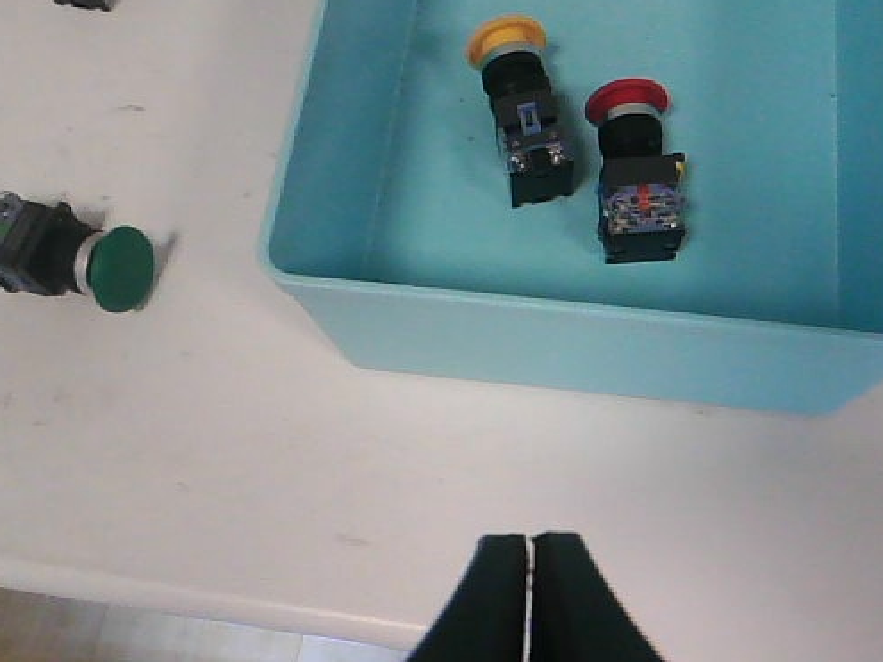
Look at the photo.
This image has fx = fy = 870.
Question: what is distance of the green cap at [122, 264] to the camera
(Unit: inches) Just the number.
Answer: 14.8

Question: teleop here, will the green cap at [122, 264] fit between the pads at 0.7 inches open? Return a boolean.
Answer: false

